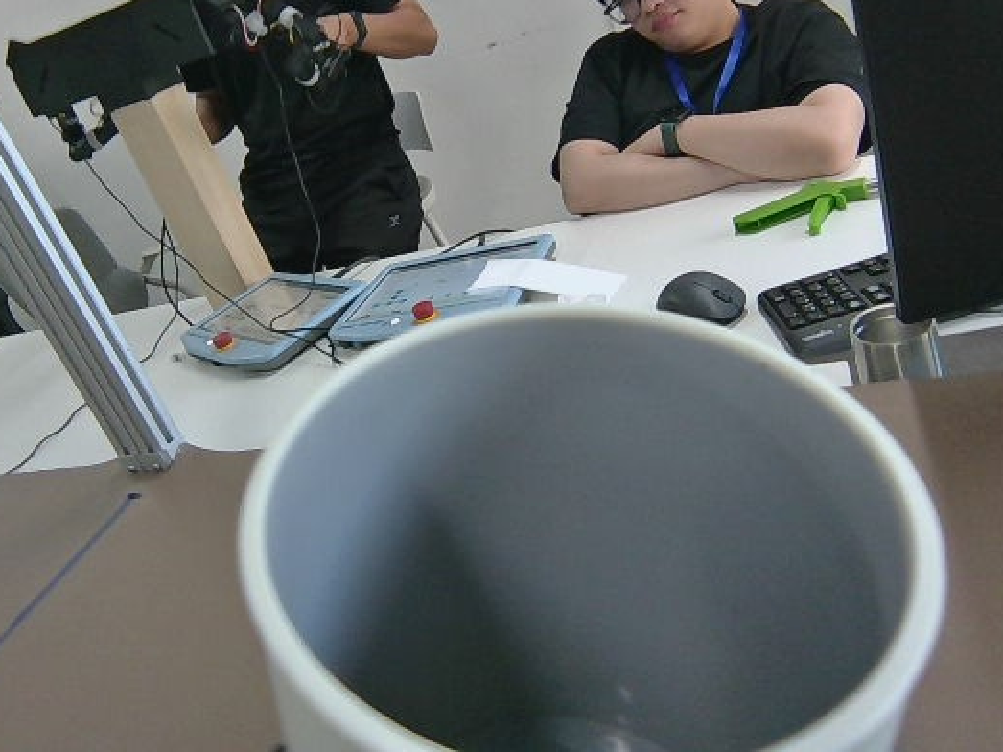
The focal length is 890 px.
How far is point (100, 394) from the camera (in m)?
0.841
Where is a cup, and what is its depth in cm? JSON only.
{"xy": [551, 526], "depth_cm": 15.1}
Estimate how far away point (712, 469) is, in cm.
13.2
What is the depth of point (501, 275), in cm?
121.2
